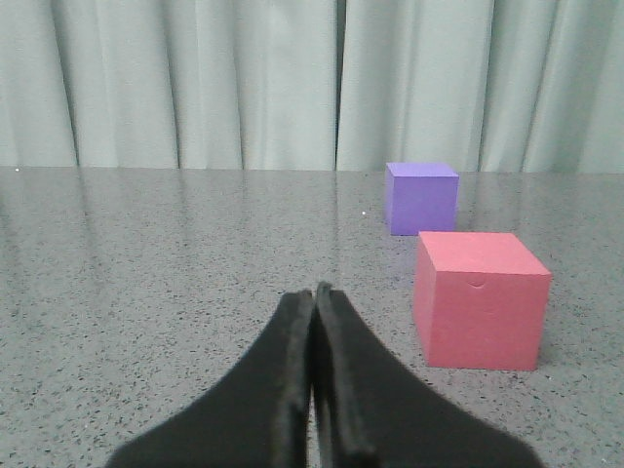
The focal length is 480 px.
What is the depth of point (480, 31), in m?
0.645
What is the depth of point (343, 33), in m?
0.683
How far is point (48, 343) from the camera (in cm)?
29.5
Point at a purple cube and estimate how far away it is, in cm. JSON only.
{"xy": [421, 189], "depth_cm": 45.3}
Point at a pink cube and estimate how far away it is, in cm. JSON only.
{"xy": [482, 285], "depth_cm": 25.4}
